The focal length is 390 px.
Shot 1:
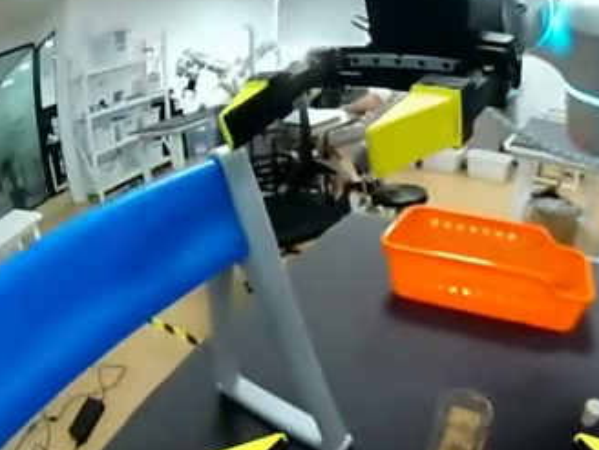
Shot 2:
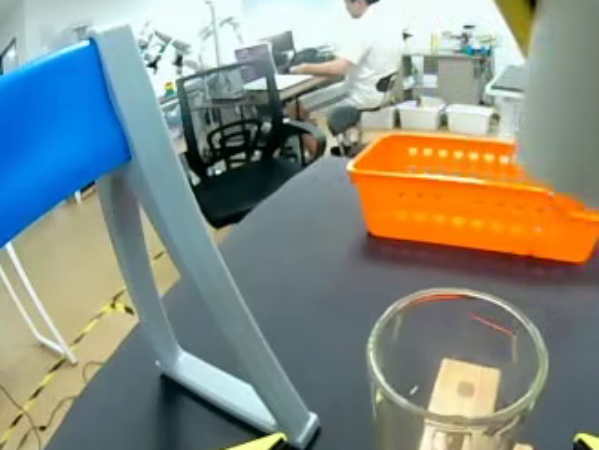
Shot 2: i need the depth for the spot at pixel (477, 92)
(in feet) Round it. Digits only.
11
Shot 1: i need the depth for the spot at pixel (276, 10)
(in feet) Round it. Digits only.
19
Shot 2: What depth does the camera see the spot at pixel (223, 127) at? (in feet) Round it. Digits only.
5
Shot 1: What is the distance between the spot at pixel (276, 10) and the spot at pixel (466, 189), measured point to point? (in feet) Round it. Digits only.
16
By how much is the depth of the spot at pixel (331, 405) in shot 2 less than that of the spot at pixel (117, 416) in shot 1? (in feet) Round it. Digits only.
3
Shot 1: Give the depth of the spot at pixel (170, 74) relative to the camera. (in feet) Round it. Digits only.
15
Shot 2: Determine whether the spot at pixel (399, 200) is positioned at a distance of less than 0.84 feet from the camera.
no
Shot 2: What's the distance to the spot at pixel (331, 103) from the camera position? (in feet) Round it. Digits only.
8
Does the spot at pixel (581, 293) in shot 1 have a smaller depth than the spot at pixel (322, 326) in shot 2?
no
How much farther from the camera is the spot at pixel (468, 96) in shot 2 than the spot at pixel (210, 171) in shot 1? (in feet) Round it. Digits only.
10
